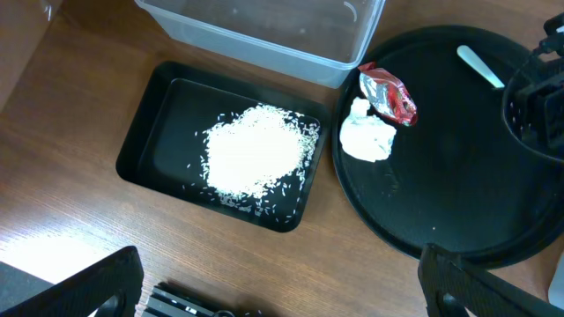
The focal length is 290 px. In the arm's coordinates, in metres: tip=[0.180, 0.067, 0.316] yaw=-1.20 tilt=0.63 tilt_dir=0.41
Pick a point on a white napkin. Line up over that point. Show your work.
White napkin: at (367, 136)
Where the gripper would land: (287, 222)
Offset right in the image ≈ 0.111 m
Offset up in the image ≈ 0.120 m
Image right, in the arm's axes = (cos(yaw), sin(yaw)) = (cos(-1.20), sin(-1.20)) = (0.362, -0.932)
Image up, in the arm's axes = (-sin(yaw), cos(yaw)) = (0.932, 0.362)
Move = offset right × image right + offset up × image up = 0.111 × (0.362, -0.932) + 0.120 × (0.932, 0.362) = (0.152, -0.060) m
Target = tip + move = (0.180, 0.067) + (0.152, -0.060) = (0.332, 0.007) m
Distance to move = √(0.152² + (-0.060)²) = 0.163 m
Lined up already (within 0.02 m)? 0.163 ≥ 0.02, so no
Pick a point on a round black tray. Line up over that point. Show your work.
Round black tray: at (463, 193)
Where the gripper would land: (287, 222)
Offset right in the image ≈ 0.256 m
Offset up in the image ≈ 0.042 m
Image right, in the arm's axes = (cos(yaw), sin(yaw)) = (cos(-1.20), sin(-1.20)) = (0.362, -0.932)
Image up, in the arm's axes = (-sin(yaw), cos(yaw)) = (0.932, 0.362)
Move = offset right × image right + offset up × image up = 0.256 × (0.362, -0.932) + 0.042 × (0.932, 0.362) = (0.132, -0.223) m
Target = tip + move = (0.180, 0.067) + (0.132, -0.223) = (0.312, -0.156) m
Distance to move = √(0.132² + (-0.223)²) = 0.259 m
Lined up already (within 0.02 m)? 0.259 ≥ 0.02, so no
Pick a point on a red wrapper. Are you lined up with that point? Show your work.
Red wrapper: at (384, 89)
Where the gripper would land: (287, 222)
Offset right in the image ≈ 0.137 m
Offset up in the image ≈ 0.187 m
Image right, in the arm's axes = (cos(yaw), sin(yaw)) = (cos(-1.20), sin(-1.20)) = (0.362, -0.932)
Image up, in the arm's axes = (-sin(yaw), cos(yaw)) = (0.932, 0.362)
Move = offset right × image right + offset up × image up = 0.137 × (0.362, -0.932) + 0.187 × (0.932, 0.362) = (0.224, -0.060) m
Target = tip + move = (0.180, 0.067) + (0.224, -0.060) = (0.404, 0.007) m
Distance to move = √(0.224² + (-0.060)²) = 0.232 m
Lined up (within 0.02 m)? 0.232 ≥ 0.02, so no
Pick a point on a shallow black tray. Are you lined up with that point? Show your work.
Shallow black tray: at (190, 95)
Where the gripper would land: (287, 222)
Offset right in the image ≈ -0.154 m
Offset up in the image ≈ 0.193 m
Image right, in the arm's axes = (cos(yaw), sin(yaw)) = (cos(-1.20), sin(-1.20)) = (0.362, -0.932)
Image up, in the arm's axes = (-sin(yaw), cos(yaw)) = (0.932, 0.362)
Move = offset right × image right + offset up × image up = -0.154 × (0.362, -0.932) + 0.193 × (0.932, 0.362) = (0.124, 0.213) m
Target = tip + move = (0.180, 0.067) + (0.124, 0.213) = (0.304, 0.280) m
Distance to move = √(0.124² + 0.213²) = 0.246 m
Lined up (within 0.02 m)? 0.246 ≥ 0.02, so no
